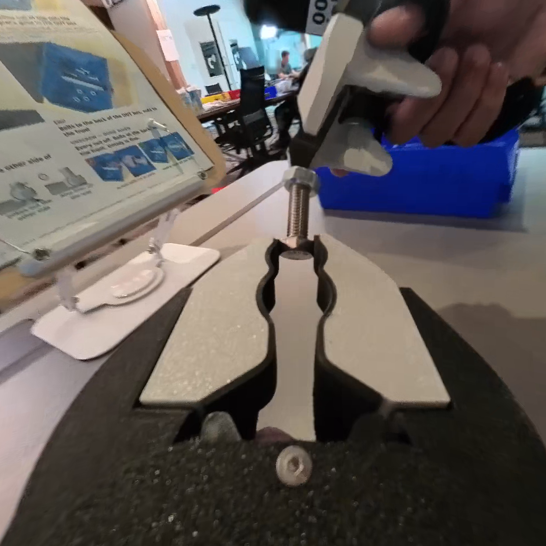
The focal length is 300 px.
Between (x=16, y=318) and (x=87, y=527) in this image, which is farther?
(x=16, y=318)

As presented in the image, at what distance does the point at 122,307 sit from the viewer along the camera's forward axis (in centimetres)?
41.9

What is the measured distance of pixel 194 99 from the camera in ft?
8.51

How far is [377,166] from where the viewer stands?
0.573ft

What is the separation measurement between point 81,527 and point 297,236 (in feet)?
0.34

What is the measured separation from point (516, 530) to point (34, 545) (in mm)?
70

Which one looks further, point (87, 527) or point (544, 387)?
point (544, 387)

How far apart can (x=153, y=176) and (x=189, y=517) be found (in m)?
0.37

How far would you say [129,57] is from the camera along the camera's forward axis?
1.278 feet

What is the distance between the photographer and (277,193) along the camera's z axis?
0.66 meters

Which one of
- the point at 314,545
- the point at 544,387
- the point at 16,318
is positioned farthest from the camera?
the point at 16,318

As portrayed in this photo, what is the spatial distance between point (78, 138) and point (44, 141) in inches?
1.18

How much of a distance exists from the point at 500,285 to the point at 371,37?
10.61 inches

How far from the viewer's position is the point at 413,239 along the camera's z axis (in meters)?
0.38

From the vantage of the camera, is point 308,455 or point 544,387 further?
point 544,387

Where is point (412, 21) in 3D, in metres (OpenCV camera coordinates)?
(0.067, -0.121, 0.129)

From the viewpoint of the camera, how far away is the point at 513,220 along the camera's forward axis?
1.179ft

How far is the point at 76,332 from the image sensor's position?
1.302 feet

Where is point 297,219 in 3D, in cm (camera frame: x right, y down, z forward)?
(1.2, -2.5, 12.9)

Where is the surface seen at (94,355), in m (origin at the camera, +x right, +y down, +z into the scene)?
(-0.193, 0.087, 0.351)

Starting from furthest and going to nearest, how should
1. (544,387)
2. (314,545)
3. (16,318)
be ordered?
(16,318)
(544,387)
(314,545)

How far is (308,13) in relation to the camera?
0.661 feet

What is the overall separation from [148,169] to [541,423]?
0.43 meters
